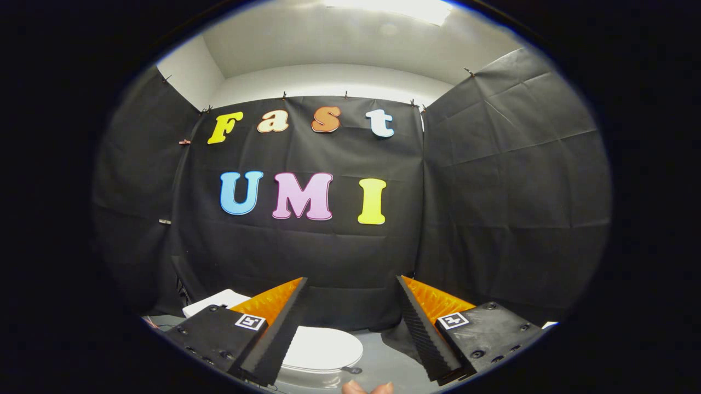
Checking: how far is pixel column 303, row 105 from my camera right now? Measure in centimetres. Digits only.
113.1
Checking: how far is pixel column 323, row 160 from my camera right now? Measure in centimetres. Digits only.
107.7
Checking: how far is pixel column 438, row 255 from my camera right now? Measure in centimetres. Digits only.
91.6
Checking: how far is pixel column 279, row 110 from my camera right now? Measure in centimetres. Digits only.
110.4
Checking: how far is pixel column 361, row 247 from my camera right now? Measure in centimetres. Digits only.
101.2
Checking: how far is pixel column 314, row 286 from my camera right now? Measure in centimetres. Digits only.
94.1
